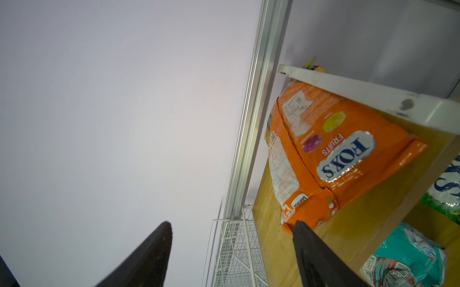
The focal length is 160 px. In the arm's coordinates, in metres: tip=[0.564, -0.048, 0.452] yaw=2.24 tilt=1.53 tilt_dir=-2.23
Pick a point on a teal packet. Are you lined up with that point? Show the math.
Teal packet: at (408, 261)
Spot straight below the gripper: (385, 239)
Offset right in the picture ≈ -0.112 m, after correcting for the viewing angle (in raw pixels, the point is right of the landing spot)
Offset up in the picture ≈ 0.021 m, after correcting for the viewing angle (in raw pixels, the point is below the landing spot)
Picture right, in the arm's axes = (cos(yaw), sin(yaw)) = (cos(2.24), sin(2.24)) = (-0.620, 0.784)
Picture up, in the arm's axes = (-sin(yaw), cos(yaw)) = (-0.784, -0.620)
Move = offset right × picture right + offset up × picture up = -0.112 × (-0.620, 0.784) + 0.021 × (-0.784, -0.620) = (0.053, -0.101) m
New position = tip + move = (0.564, -0.048) + (0.053, -0.101) = (0.617, -0.149) m
Distance to move = √(0.053² + (-0.101)²) = 0.114 m
Lined up (within 0.02 m)? 0.114 ≥ 0.02, so no
